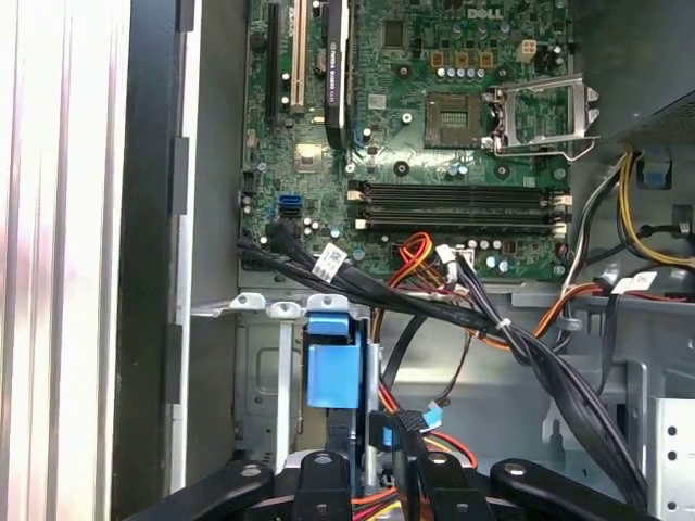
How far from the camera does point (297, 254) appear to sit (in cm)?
26.2

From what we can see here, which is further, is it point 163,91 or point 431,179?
point 431,179

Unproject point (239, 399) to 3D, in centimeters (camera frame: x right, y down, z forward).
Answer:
(-8.2, 10.5, 33.5)

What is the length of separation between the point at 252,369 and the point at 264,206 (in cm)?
12.6

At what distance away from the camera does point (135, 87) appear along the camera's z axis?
6.66 inches

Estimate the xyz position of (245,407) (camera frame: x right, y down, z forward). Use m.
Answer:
(-0.077, 0.111, 0.334)

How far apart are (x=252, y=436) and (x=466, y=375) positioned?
17.3 centimetres

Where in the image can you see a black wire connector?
(378,430)

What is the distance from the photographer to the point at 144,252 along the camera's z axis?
0.551ft

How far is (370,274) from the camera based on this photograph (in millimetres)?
322

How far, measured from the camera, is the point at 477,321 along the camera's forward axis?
10.70 inches

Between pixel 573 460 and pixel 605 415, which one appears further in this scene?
pixel 573 460

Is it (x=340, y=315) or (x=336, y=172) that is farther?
(x=336, y=172)

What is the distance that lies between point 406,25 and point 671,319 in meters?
0.267

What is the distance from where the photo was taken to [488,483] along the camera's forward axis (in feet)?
0.365

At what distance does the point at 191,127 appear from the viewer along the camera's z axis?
176 mm

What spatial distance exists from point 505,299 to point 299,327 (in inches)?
7.90

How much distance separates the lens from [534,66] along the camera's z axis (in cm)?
32.2
